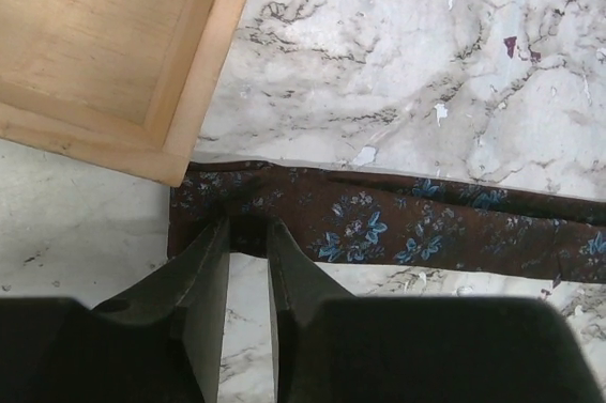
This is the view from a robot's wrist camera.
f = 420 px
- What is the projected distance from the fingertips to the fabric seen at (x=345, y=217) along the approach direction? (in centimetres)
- 1.2 cm or so.
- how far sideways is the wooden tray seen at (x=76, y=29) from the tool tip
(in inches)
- Looks like 2.0 in to the left.
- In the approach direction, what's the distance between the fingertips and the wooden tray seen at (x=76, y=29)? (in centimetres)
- Close to 3.1 cm.
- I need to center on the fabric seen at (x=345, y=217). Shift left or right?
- Right for the fabric seen at (x=345, y=217).
